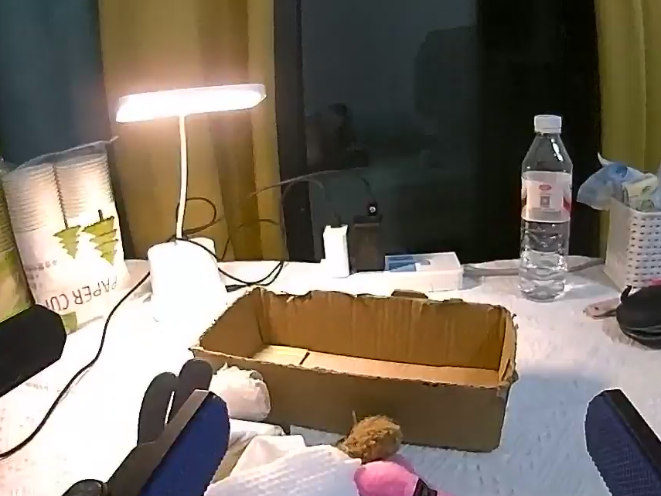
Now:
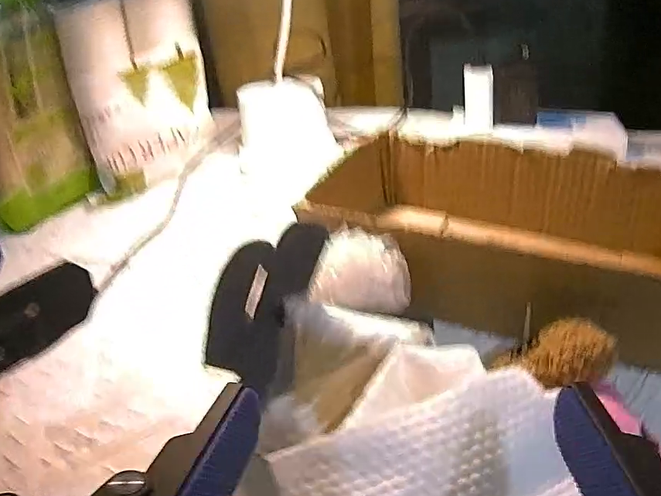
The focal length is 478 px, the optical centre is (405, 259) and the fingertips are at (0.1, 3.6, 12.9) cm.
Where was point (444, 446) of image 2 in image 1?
[278, 487]
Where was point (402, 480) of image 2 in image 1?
out of view
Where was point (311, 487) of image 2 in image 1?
out of view
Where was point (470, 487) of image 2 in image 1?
out of view
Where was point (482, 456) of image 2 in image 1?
[301, 493]
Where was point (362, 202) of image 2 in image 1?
[244, 343]
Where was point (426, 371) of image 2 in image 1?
[271, 448]
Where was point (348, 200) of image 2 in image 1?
[231, 344]
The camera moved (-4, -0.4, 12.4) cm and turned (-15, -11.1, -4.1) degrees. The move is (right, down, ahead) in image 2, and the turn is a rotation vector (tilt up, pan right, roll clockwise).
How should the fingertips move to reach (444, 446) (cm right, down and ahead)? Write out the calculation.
Match in image 1: (278, 487)
Lens distortion: too large to triangulate
Depth ≈ 14.6 cm
Right of the camera ≈ 1.3 cm
Down from the camera ≈ 6.1 cm
Offset = (right, down, depth) - fingertips = (1.3, 6.1, 14.6) - (0.1, 3.6, 12.9) = (1.2, 2.5, 1.7) cm
Between the fingers? no
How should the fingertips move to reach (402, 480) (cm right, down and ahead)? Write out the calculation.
Match in image 1: out of view, so can't triangulate
Depth ≈ 13.9 cm
Right of the camera ≈ -0.1 cm
Down from the camera ≈ 7.0 cm
Offset = (right, down, depth) - fingertips = (-0.1, 7.0, 13.9) - (0.1, 3.6, 12.9) = (-0.2, 3.4, 1.0) cm
Between the fingers? no
